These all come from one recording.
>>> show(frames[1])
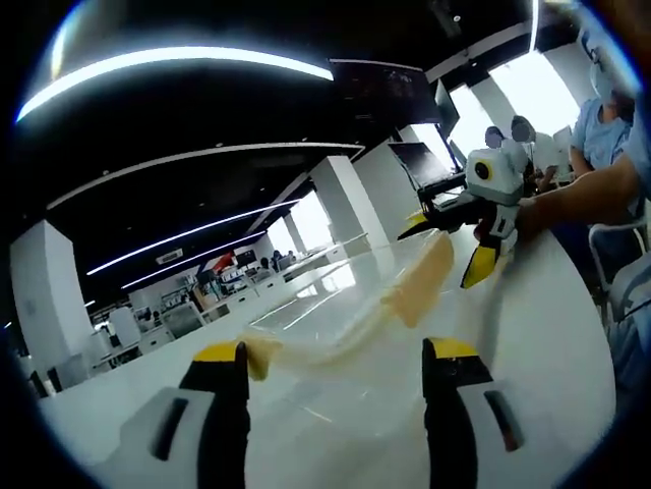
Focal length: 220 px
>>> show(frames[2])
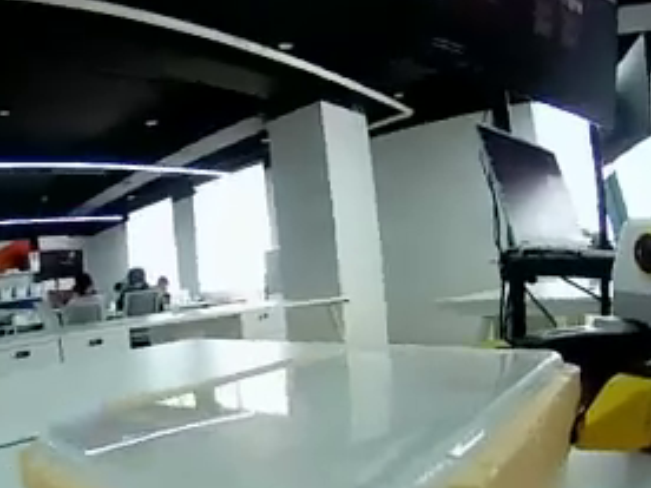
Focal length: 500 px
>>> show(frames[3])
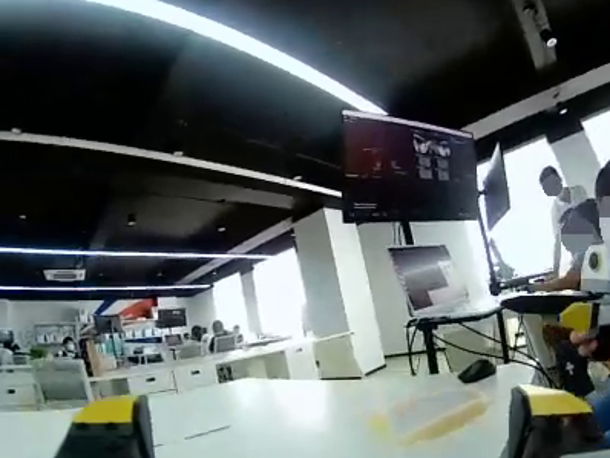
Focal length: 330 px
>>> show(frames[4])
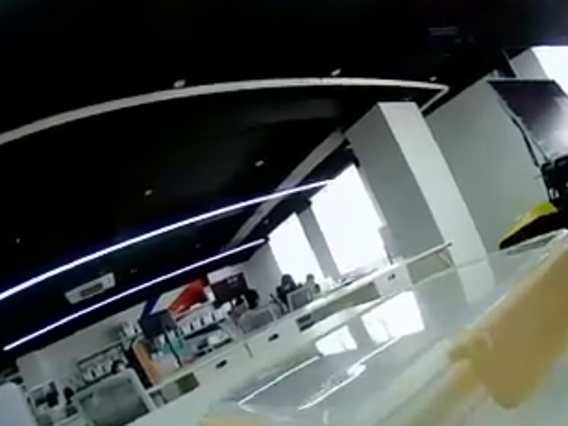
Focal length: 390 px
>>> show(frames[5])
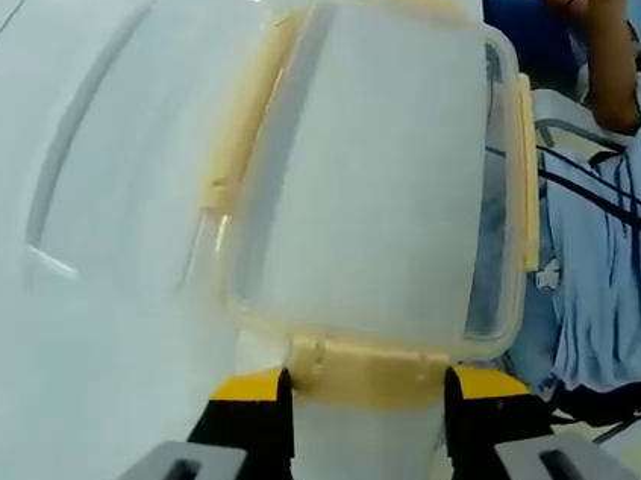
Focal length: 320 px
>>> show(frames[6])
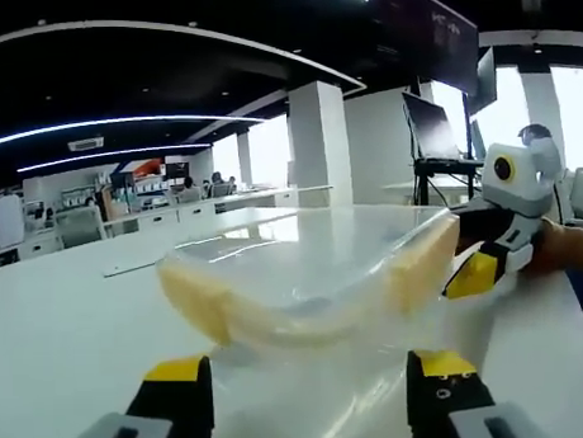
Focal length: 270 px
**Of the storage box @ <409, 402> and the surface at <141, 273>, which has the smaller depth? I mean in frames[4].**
Comparing the storage box @ <409, 402> and the surface at <141, 273>, the smaller distance from the camera belongs to the storage box @ <409, 402>.

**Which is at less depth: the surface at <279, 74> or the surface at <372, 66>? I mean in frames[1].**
Depth-wise, of the surface at <279, 74> and the surface at <372, 66>, the nearer is the surface at <372, 66>.

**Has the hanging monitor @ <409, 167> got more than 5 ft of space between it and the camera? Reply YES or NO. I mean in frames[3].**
NO

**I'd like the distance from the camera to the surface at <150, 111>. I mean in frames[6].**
The range from the camera to the surface at <150, 111> is 14.6 ft.

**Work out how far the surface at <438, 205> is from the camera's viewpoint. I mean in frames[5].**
Relative to the camera, the surface at <438, 205> sits at a depth of 0.5 ft.

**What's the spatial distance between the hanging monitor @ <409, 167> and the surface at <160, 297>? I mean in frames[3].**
The vector from the hanging monitor @ <409, 167> to the surface at <160, 297> has a length of 21.2 ft.

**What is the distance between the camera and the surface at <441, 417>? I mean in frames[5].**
In camera coordinates, the surface at <441, 417> has a depth of 0.4 ft.

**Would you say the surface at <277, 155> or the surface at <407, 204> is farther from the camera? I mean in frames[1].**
Between the surface at <277, 155> and the surface at <407, 204>, the more distant from the lens is the surface at <407, 204>.

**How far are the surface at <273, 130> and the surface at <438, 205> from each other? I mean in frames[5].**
The straight-line distance between the surface at <273, 130> and the surface at <438, 205> is 0.3 ft.

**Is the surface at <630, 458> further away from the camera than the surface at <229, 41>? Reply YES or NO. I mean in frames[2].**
NO

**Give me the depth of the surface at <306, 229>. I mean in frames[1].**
The camera is separated from the surface at <306, 229> by 18.9 ft.

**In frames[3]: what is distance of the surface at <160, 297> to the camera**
The camera sees the surface at <160, 297> at a depth of 20.5 ft.

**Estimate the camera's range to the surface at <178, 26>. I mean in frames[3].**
The camera sees the surface at <178, 26> at a depth of 4.9 ft.

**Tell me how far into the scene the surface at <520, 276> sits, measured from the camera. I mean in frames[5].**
Along the camera's viewing axis, the surface at <520, 276> is 0.4 ft out.

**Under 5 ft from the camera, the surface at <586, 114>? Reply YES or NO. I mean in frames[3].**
NO

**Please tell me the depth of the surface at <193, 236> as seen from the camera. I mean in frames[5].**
The surface at <193, 236> has a depth from the camera of 0.5 ft.

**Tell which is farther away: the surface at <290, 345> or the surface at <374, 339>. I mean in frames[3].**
Out of the surface at <290, 345> and the surface at <374, 339>, the one further from the camera is the surface at <374, 339>.

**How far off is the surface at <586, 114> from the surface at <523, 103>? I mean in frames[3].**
Between the surface at <523, 103> and the surface at <586, 114>, the distance is 4.4 ft.

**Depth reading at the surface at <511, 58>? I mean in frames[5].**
The range from the camera to the surface at <511, 58> is 0.5 ft.

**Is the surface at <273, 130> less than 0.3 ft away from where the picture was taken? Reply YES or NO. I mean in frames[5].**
NO

